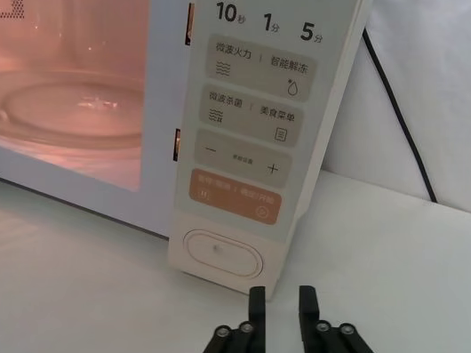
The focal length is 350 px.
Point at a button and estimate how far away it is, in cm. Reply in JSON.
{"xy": [215, 251], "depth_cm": 24.1}
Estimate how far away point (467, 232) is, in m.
0.432
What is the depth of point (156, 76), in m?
0.203
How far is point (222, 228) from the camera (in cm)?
23.1
